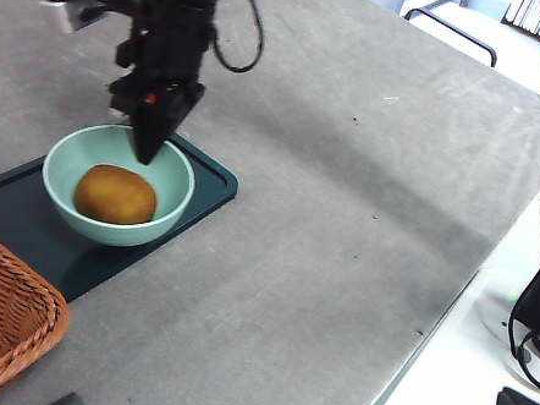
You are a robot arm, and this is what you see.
The fuzzy golden-brown kiwifruit is approximately 7.4 cm in width.
